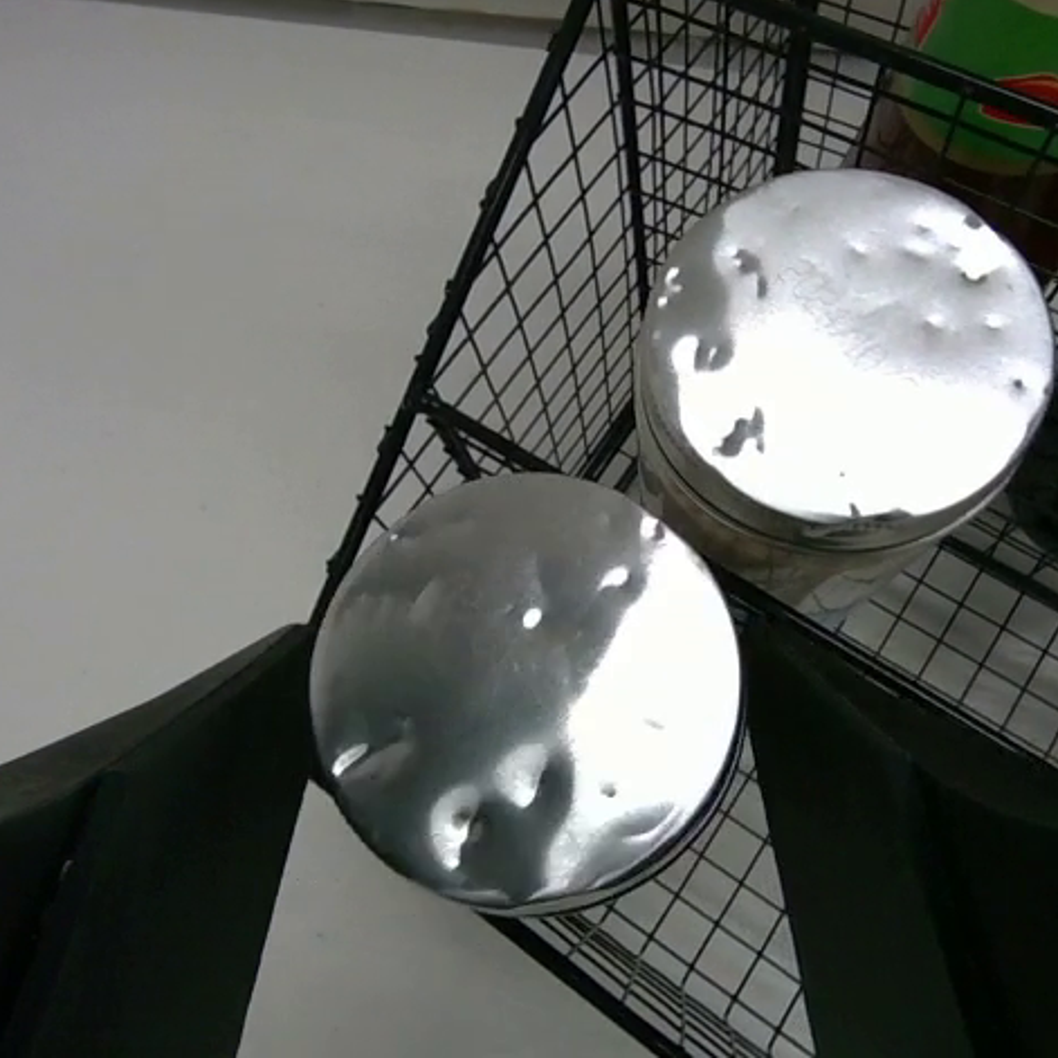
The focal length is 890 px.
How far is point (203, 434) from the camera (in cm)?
34.6
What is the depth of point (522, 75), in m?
0.384
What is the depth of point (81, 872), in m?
0.077
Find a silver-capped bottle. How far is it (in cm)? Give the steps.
Location: (529, 690)
Endpoints: (373, 849), (681, 541)
Span in pixels = sqrt((681 - 373)**2 + (849 - 541)**2) = 436 px
True span ~ 5.3 cm
Distance = focal length * true span / span in pixels = 890 * 5.3 / 436 = 10.8 cm
